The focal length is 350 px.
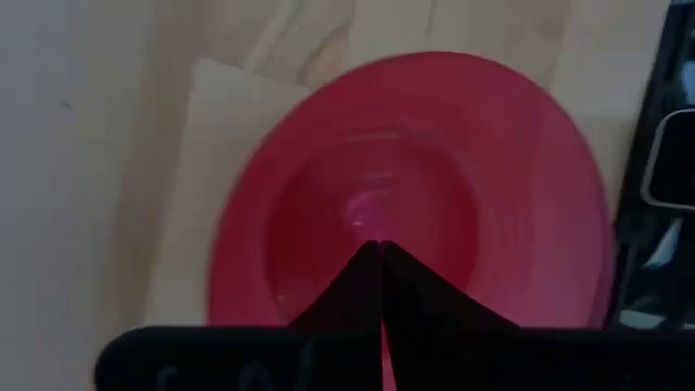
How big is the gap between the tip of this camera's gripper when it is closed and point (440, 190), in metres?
0.03

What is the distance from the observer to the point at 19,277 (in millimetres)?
94

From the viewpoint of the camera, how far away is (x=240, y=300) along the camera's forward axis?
0.362ft

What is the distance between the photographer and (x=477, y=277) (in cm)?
13.1

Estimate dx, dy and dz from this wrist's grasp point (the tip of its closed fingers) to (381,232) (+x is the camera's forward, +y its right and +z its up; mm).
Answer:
(11, 1, 8)

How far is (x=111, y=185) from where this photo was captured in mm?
96

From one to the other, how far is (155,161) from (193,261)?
0.03m

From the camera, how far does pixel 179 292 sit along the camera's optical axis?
0.11 meters

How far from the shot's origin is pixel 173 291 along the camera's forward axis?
0.10m

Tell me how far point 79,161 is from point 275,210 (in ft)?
0.18

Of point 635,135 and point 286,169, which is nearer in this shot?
point 286,169

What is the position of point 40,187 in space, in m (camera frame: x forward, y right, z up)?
(0.092, -0.082, 0.003)

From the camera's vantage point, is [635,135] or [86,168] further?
[635,135]

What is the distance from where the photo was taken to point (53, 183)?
0.305 feet

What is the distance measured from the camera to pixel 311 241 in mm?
114

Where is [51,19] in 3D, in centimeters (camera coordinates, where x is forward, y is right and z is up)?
(8.8, -7.6, 4.6)

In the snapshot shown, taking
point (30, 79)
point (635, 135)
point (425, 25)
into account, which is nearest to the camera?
point (30, 79)

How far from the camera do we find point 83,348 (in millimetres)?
100

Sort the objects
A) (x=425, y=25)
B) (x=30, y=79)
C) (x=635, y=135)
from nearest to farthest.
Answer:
(x=30, y=79) < (x=425, y=25) < (x=635, y=135)

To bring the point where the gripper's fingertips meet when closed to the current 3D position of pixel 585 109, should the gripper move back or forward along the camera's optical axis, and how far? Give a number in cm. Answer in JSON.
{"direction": "forward", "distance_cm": 2.4}

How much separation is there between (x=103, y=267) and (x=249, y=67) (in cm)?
7.1

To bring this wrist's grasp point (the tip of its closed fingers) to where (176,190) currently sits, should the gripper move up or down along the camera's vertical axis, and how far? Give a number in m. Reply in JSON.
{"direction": "up", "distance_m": 0.022}

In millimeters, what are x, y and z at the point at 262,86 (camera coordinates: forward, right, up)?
(103, -26, 33)

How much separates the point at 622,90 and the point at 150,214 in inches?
6.91

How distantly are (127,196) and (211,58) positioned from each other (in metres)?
0.04

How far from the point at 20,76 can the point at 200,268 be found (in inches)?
2.64

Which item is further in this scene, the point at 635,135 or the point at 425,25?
the point at 635,135
